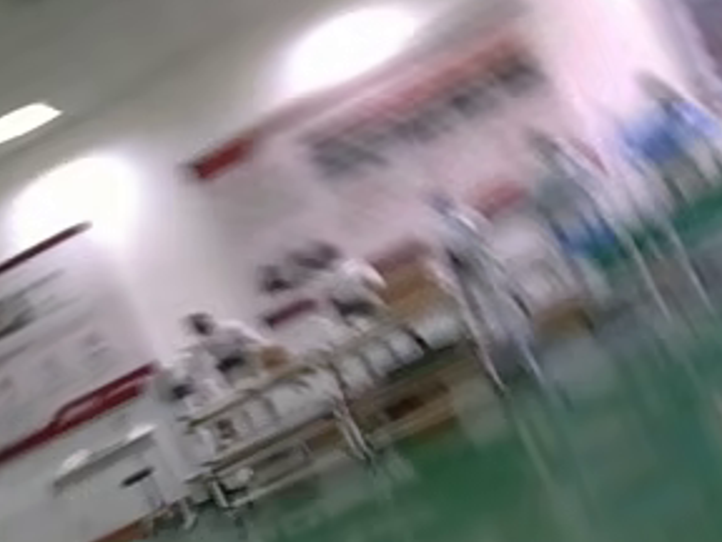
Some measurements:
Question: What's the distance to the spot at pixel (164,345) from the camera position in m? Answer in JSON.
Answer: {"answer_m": 8.02}

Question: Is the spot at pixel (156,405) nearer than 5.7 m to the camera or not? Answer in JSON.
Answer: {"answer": false}

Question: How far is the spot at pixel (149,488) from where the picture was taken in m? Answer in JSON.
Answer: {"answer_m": 7.49}

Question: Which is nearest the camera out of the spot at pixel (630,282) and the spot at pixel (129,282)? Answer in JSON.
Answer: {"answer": "spot at pixel (630,282)"}

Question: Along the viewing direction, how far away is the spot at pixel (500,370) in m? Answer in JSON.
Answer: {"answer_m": 6.93}

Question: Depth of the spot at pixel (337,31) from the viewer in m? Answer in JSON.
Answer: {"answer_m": 8.21}

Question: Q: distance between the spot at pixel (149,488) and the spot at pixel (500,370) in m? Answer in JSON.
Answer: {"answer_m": 2.85}

